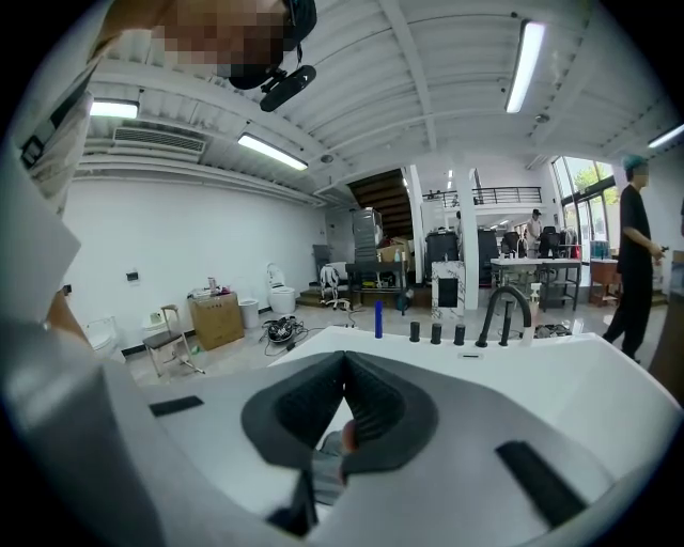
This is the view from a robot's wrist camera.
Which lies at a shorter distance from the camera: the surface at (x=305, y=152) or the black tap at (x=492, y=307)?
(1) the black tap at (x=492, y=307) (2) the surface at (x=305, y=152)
1
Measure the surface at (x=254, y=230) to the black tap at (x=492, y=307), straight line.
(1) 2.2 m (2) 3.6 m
2
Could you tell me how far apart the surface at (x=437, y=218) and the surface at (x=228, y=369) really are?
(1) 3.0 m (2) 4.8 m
2
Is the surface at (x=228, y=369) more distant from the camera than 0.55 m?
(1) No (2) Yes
2
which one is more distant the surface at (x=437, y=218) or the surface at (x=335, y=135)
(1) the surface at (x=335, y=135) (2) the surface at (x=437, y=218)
2
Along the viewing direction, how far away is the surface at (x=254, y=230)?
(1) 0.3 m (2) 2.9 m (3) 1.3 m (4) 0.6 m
2
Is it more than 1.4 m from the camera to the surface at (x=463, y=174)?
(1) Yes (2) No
1
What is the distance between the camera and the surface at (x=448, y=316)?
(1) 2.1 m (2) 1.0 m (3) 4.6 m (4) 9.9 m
1
